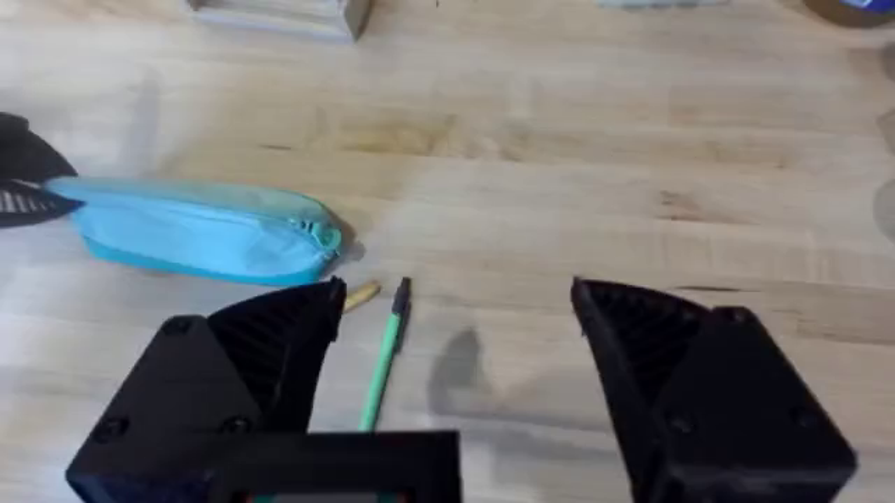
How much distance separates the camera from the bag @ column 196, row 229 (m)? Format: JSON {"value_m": 0.391}
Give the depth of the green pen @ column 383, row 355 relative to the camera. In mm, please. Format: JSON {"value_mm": 422}
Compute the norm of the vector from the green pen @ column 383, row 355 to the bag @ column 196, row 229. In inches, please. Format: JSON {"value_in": 6.9}
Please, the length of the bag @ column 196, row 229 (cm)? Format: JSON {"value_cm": 22.7}
